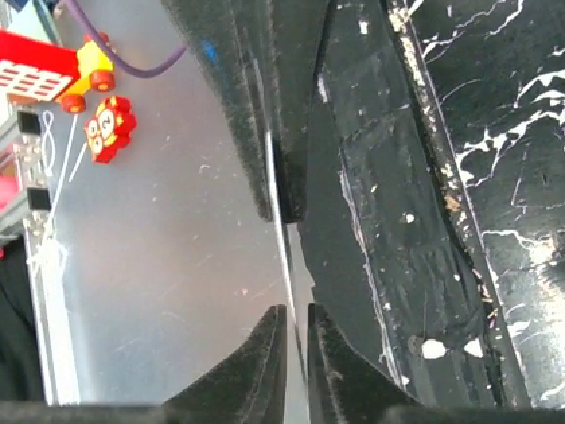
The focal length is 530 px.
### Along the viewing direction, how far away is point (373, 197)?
Around 38.7 cm

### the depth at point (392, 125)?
Around 38.0 cm

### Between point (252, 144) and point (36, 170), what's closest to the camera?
Point (252, 144)

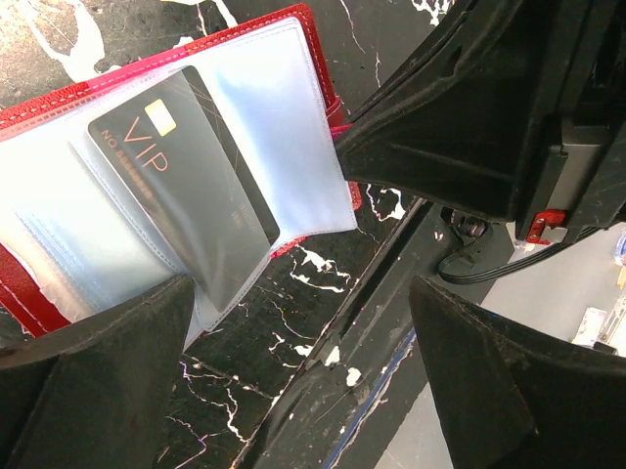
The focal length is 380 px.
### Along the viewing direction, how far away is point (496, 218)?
Around 14.0 cm

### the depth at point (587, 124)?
Around 9.7 cm

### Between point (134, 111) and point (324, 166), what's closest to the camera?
Point (134, 111)

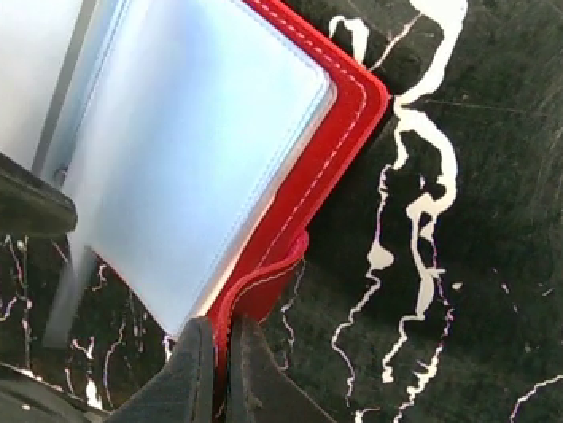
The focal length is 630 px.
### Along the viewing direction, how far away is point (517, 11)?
Around 14.4 cm

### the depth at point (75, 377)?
Around 24.1 cm

